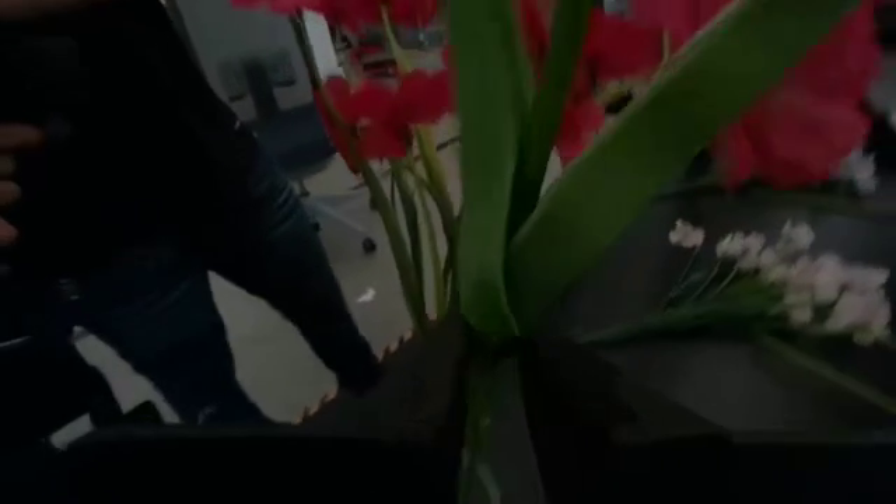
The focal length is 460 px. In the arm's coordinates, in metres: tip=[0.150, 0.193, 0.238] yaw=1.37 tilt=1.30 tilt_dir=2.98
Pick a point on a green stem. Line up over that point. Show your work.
Green stem: pixel (483, 238)
Spot straight below the gripper: (496, 331)
Gap right in the picture ≈ 0.000 m
Gap up in the picture ≈ 0.000 m
Picture right, in the arm's axes = (cos(yaw), sin(yaw)) = (cos(1.37), sin(1.37)) = (0.199, 0.980)
Picture up, in the arm's axes = (-sin(yaw), cos(yaw)) = (-0.980, 0.199)
Move = gap right × picture right + gap up × picture up = 0.000 × (0.199, 0.980) + 0.000 × (-0.980, 0.199) = (0.000, 0.000) m
New position = tip + move = (0.150, 0.193) + (0.000, 0.000) = (0.150, 0.193) m
Distance to move = √(0.000² + 0.000²) = 0.000 m
Lined up to begin with (within 0.02 m)? 0.000 < 0.02, so yes
